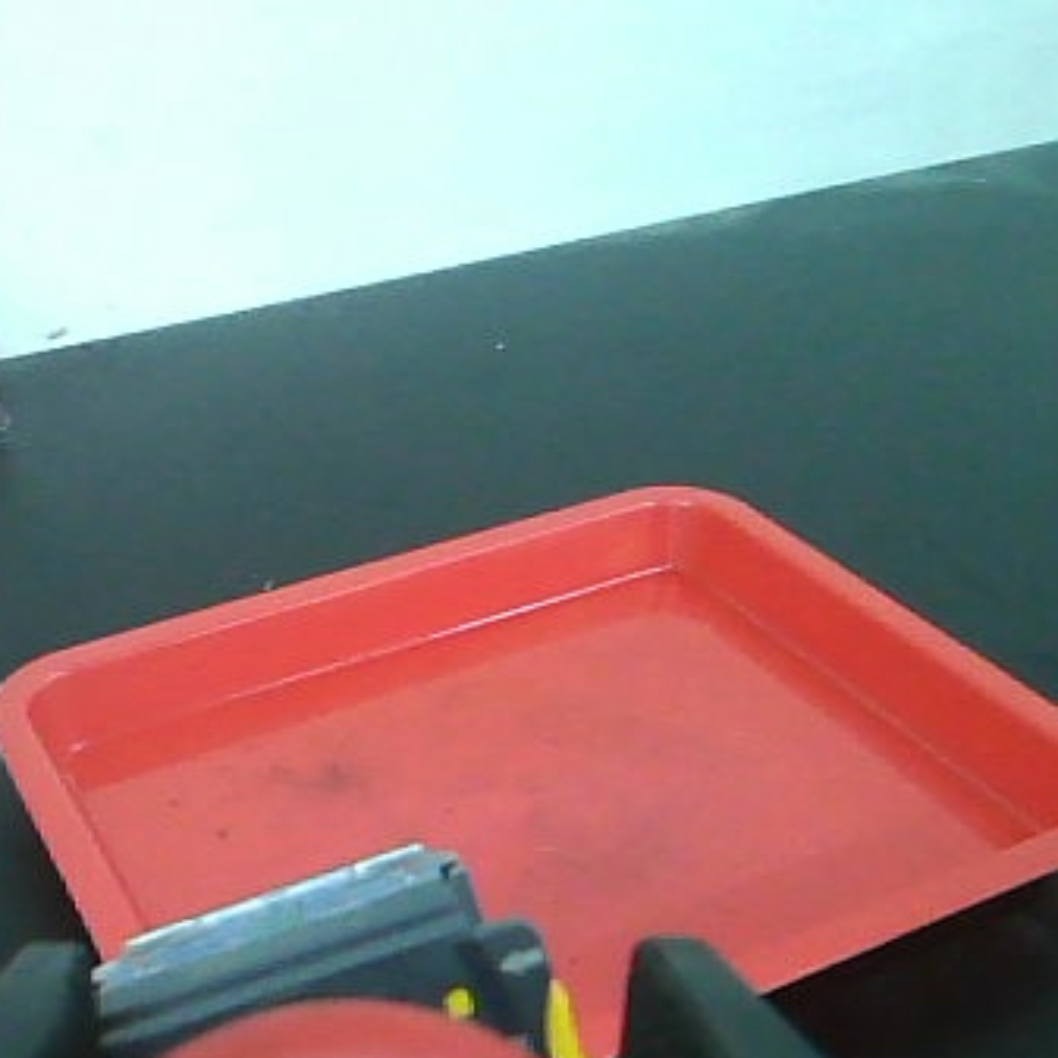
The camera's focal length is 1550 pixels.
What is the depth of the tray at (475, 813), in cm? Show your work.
Actual size ≈ 33.1 cm
Edges: (84, 924), (994, 668)
Size in pixels = √((994 - 84)² + (924 - 668)²) = 945 px
Distance from the camera = focal length × actual size / size in pixels = 1550 × 33.1 / 945 = 54.3 cm
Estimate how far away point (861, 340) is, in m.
0.890
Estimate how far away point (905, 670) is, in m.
0.578
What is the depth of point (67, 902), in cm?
52.1
